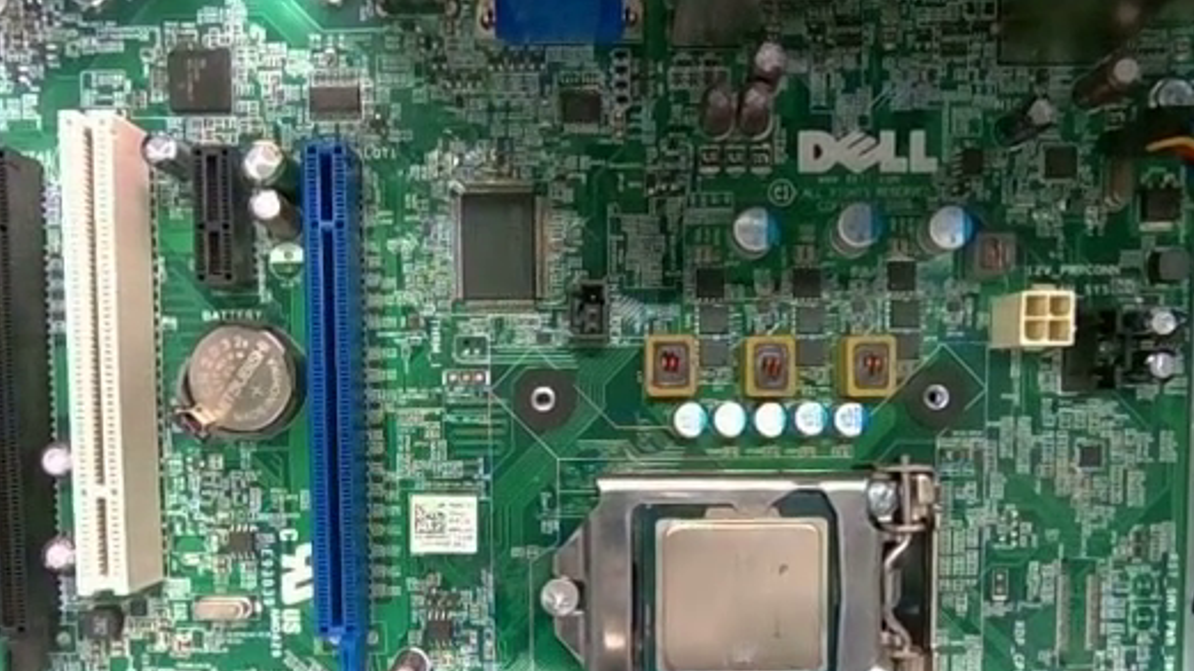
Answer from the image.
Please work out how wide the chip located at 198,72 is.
around 1.2 cm

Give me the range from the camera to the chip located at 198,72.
around 17.1 cm

